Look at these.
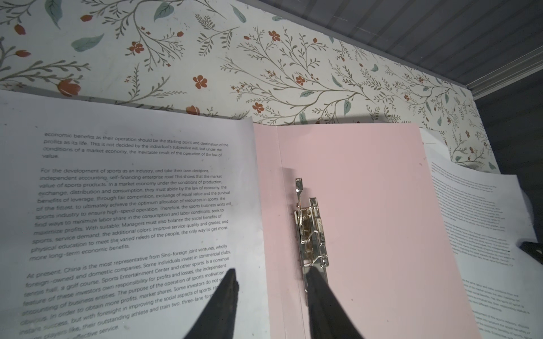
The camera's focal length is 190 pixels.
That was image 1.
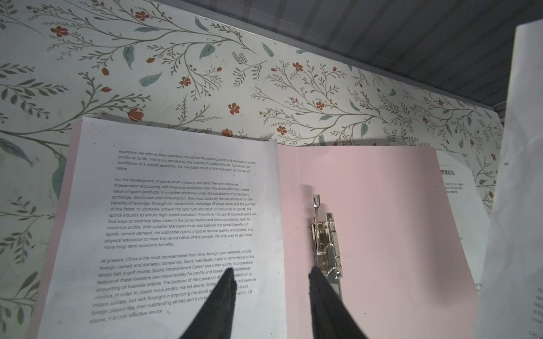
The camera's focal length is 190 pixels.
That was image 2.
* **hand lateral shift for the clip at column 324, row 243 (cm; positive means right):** +6.8
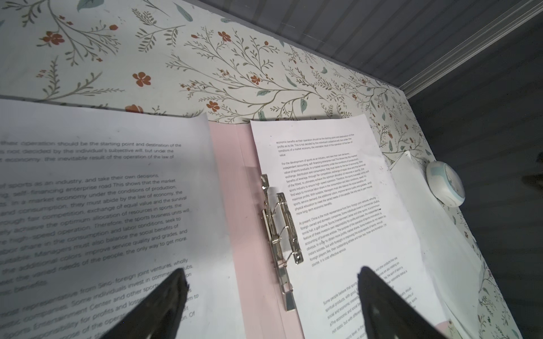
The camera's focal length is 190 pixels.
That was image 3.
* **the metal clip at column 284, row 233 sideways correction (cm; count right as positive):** +1.6
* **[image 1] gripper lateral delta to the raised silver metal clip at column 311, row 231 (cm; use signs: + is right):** +4.7
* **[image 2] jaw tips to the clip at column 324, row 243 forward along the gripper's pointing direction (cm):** 11.2
